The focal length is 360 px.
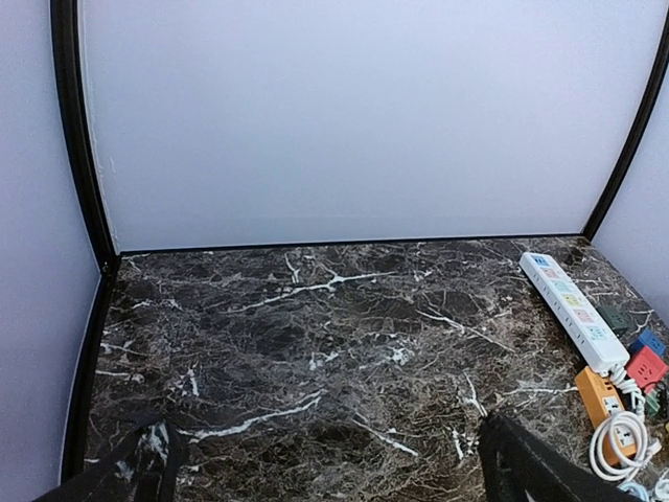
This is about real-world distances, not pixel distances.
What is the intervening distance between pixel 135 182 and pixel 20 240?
234 mm

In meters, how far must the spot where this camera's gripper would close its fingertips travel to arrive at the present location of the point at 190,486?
0.30

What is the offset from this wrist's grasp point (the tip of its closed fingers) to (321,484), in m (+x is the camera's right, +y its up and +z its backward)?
(-0.007, -0.182, -0.220)

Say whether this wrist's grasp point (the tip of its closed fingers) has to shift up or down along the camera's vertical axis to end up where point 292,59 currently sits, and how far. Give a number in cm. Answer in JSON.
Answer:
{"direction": "up", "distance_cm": 31.9}

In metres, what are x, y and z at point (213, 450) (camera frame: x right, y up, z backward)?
(-0.118, -0.208, -0.326)

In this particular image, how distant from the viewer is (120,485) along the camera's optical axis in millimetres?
61

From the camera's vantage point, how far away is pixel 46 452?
25.6 cm

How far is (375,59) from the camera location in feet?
1.53

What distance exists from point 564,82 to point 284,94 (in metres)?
0.55

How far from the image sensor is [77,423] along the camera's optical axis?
0.32 metres

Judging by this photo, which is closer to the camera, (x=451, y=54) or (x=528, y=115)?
(x=451, y=54)

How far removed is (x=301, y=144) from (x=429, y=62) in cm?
24.0

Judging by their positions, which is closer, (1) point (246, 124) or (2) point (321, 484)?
(2) point (321, 484)

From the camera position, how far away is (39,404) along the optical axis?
0.27 m

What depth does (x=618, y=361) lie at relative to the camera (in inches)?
15.81

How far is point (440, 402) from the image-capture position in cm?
40.6

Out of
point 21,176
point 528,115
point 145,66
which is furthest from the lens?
point 528,115

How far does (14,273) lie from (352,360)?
1.350 feet

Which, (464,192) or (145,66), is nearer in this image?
(145,66)

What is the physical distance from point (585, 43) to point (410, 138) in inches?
17.61

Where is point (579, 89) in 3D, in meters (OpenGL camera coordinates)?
(0.532, 0.340, -0.566)

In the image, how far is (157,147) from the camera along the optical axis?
47.4cm

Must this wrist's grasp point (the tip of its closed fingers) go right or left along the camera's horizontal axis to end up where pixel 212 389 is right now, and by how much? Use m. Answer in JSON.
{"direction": "left", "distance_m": 0.134}

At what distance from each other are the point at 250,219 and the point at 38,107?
376mm

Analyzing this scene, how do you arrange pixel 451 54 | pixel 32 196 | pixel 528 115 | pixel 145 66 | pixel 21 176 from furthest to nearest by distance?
1. pixel 528 115
2. pixel 451 54
3. pixel 145 66
4. pixel 32 196
5. pixel 21 176

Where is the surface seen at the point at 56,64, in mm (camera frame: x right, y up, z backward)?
(-341, 239, -323)

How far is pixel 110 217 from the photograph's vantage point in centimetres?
52.1
